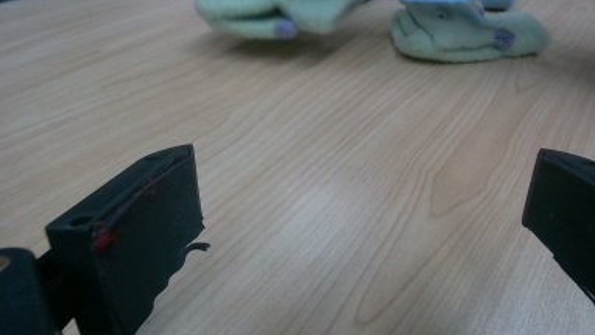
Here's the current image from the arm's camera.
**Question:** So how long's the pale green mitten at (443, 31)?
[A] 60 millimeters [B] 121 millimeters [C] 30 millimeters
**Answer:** [B] 121 millimeters

